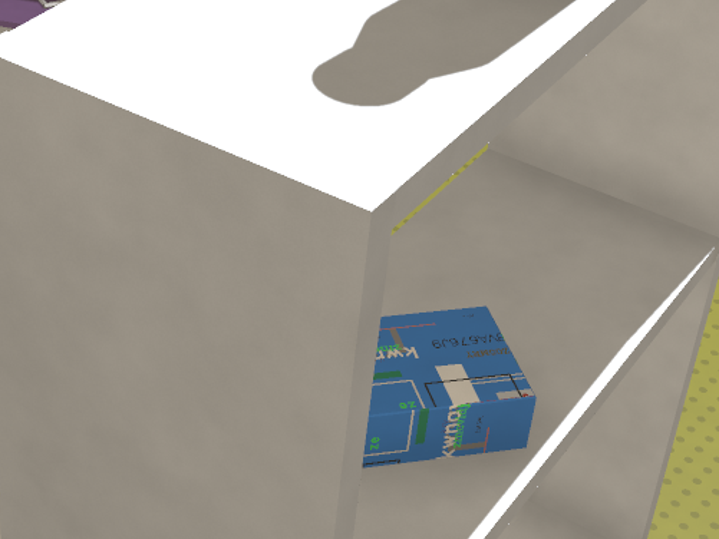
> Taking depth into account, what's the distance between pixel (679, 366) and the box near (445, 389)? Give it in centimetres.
30.2 centimeters.
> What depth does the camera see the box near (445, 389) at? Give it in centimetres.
81.5 centimeters.
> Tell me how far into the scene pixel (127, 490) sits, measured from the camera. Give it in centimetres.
65.0 centimeters.
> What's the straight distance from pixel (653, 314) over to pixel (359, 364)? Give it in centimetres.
41.9 centimeters.
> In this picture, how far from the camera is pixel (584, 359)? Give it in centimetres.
90.0 centimeters.
